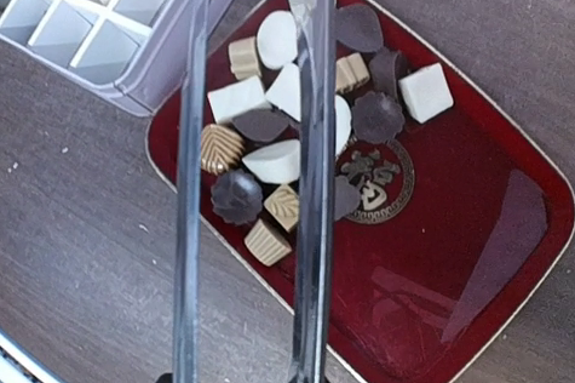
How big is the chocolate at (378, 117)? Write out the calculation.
True span ≈ 2.9 cm
Endpoints: (378, 92), (378, 143)
Apparent span = 143 − 92 = 51 px
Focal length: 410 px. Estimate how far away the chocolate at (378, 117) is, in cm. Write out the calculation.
Depth = focal length × true span ÷ apparent span = 410 × 2.9 ÷ 51 = 23.3 cm
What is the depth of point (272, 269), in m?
0.231
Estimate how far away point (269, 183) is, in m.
0.233
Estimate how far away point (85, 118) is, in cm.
28.3
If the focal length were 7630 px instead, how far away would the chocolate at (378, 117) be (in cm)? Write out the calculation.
Depth = focal length × true span ÷ apparent span = 7630 × 2.9 ÷ 51 = 433.9 cm
